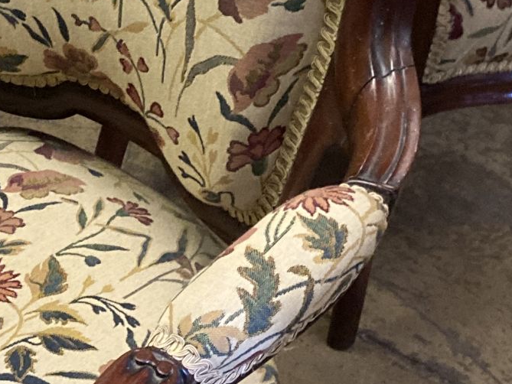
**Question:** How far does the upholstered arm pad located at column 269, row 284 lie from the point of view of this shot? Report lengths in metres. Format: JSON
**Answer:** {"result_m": 1.25}

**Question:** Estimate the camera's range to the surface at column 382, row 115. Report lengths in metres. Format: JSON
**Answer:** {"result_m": 1.37}

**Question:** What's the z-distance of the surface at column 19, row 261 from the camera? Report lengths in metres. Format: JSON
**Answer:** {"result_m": 1.51}

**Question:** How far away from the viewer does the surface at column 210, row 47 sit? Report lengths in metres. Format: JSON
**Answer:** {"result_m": 1.44}

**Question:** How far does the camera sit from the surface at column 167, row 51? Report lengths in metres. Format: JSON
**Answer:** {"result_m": 1.48}

